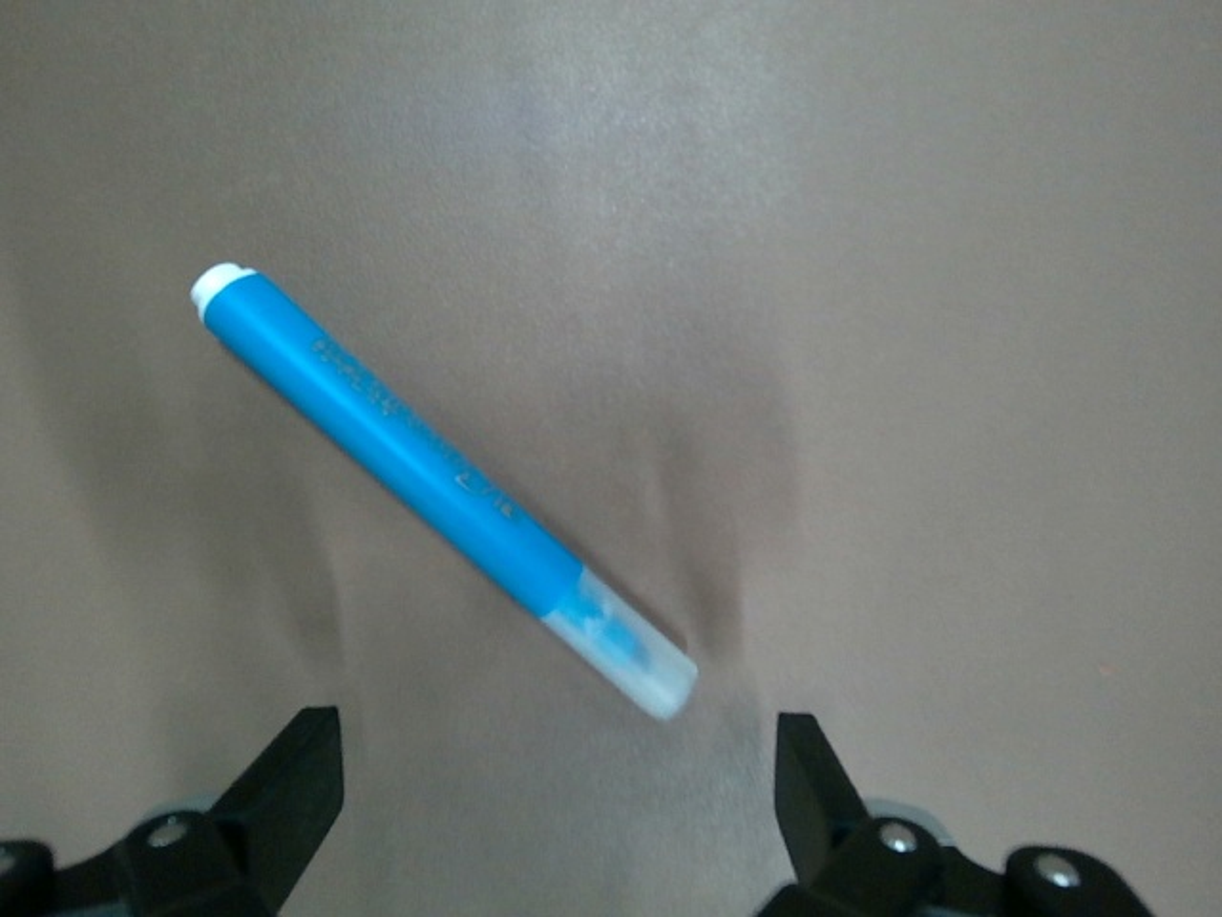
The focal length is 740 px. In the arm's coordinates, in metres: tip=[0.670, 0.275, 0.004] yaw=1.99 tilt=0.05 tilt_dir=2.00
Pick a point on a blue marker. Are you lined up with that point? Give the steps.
Blue marker: pixel (438, 486)
Going straight down, the gripper lands at: (567, 719)
Gap right in the image ≈ -0.025 m
Gap up in the image ≈ 0.056 m
Image right, in the arm's axes = (cos(yaw), sin(yaw)) = (cos(1.99), sin(1.99)) = (-0.407, 0.913)
Image up, in the arm's axes = (-sin(yaw), cos(yaw)) = (-0.913, -0.407)
Move = gap right * image right + gap up * image up = -0.025 * (-0.407, 0.913) + 0.056 * (-0.913, -0.407) = (-0.041, -0.046) m
Goal = tip + move = (0.670, 0.275) + (-0.041, -0.046) = (0.629, 0.229) m
Length of the move = sqrt((-0.041)^2 + (-0.046)^2) = 0.062 m
Lined up (within 0.02 m)? 0.062 >= 0.02, so no
